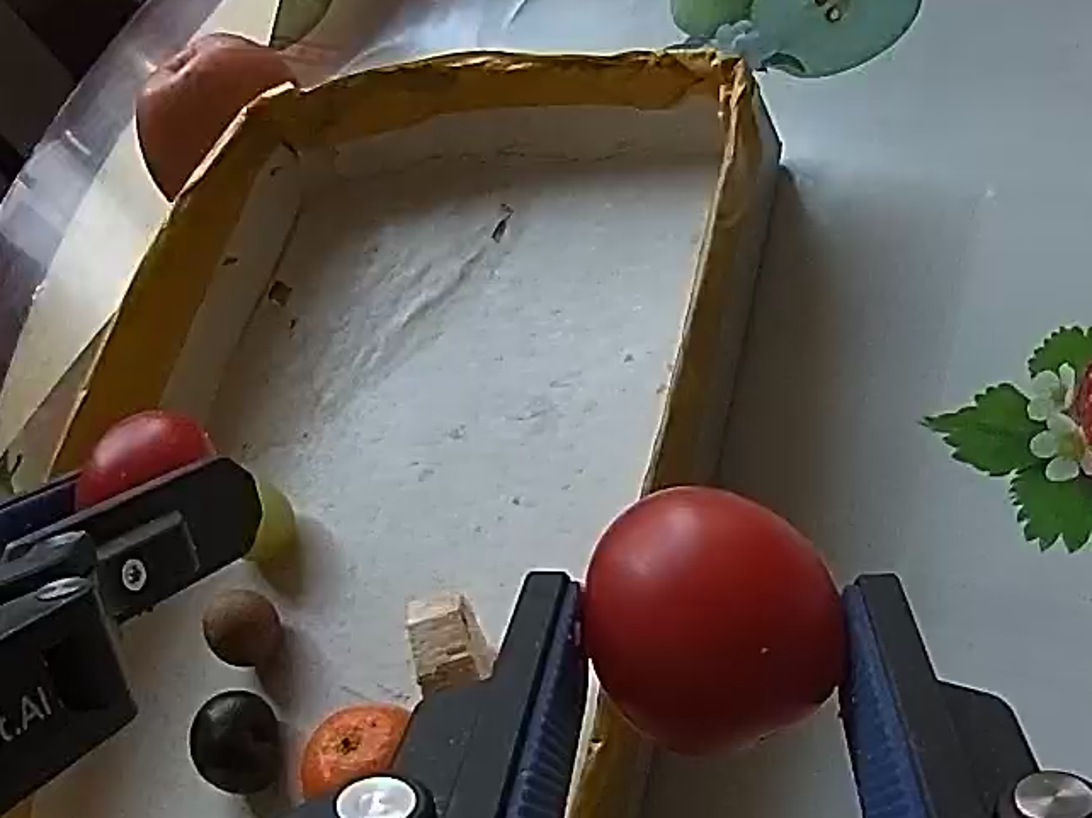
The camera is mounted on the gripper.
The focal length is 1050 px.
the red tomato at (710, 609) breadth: 29 mm
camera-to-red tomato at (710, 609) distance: 110 mm
